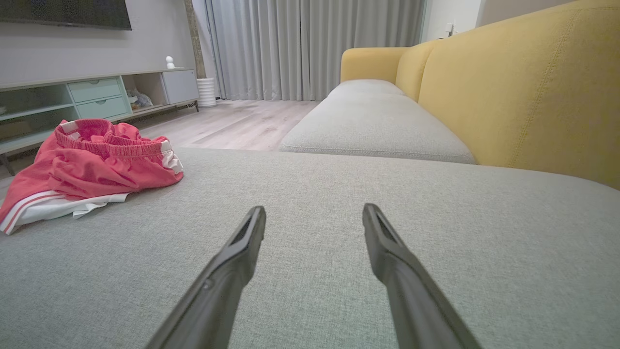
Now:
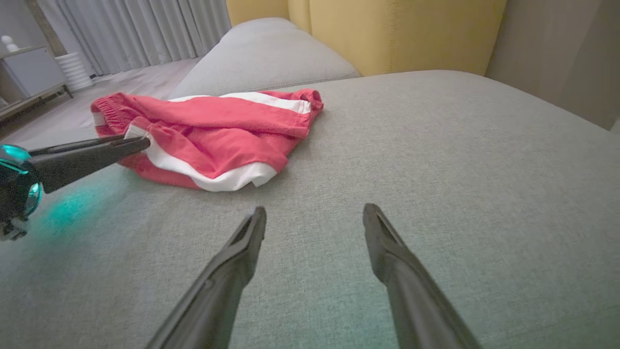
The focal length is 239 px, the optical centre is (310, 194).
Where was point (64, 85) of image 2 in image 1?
[195, 100]
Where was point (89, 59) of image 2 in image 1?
[219, 84]
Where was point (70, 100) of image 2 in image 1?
[195, 113]
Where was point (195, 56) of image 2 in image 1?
[301, 99]
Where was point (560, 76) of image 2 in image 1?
out of view
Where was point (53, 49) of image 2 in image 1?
[197, 72]
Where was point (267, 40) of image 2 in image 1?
[376, 103]
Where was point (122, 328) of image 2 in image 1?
out of view
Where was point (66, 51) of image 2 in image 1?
[205, 76]
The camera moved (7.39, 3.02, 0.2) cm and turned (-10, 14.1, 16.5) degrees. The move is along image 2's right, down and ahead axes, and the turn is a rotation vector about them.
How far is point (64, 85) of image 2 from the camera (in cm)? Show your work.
Same point in image 1: (195, 100)
Lens distortion: too large to triangulate
Depth by eye ≈ 233.0 cm
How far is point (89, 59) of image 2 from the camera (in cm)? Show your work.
Same point in image 1: (219, 84)
Lens distortion: too large to triangulate
Depth by eye ≈ 305.7 cm
